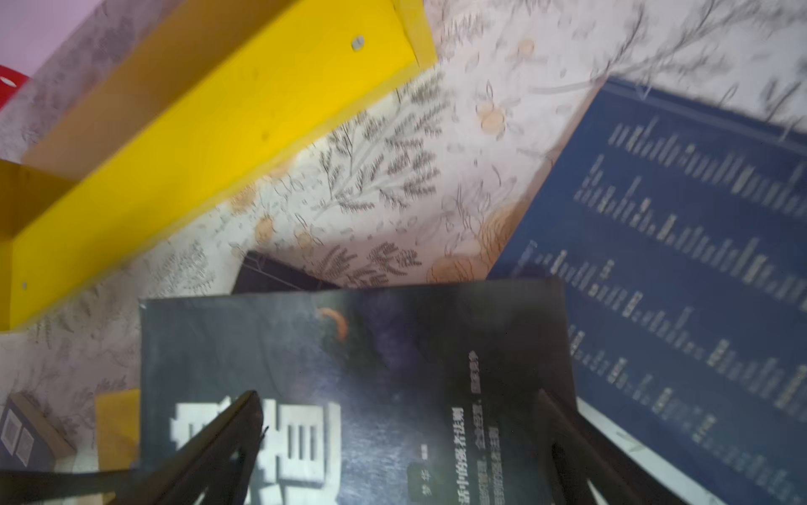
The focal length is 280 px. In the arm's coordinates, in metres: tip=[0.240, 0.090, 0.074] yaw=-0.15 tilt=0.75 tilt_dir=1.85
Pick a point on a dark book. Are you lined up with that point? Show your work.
Dark book: at (396, 379)
Where the gripper would land, going straight down: (425, 382)
Error right in the picture ≈ -0.013 m
Error up in the picture ≈ 0.000 m
Picture right, in the arm's axes = (cos(yaw), sin(yaw)) = (cos(-0.15), sin(-0.15)) = (0.989, -0.149)
Picture up, in the arm's axes = (-sin(yaw), cos(yaw)) = (0.149, 0.989)
Move = error right × picture right + error up × picture up = -0.013 × (0.989, -0.149) + 0.000 × (0.149, 0.989) = (-0.013, 0.002) m
New position = tip + move = (0.240, 0.090) + (-0.013, 0.002) = (0.227, 0.092) m
Length of the move = √((-0.013)² + 0.002²) = 0.013 m
Lined up (within 0.02 m)? 0.013 < 0.02, so yes
